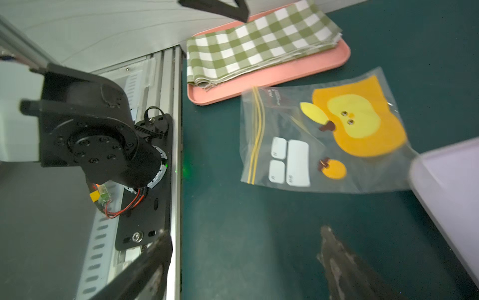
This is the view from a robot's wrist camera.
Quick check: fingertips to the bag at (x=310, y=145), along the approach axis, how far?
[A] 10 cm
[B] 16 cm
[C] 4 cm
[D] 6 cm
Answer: B
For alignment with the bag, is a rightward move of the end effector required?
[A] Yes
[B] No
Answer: A
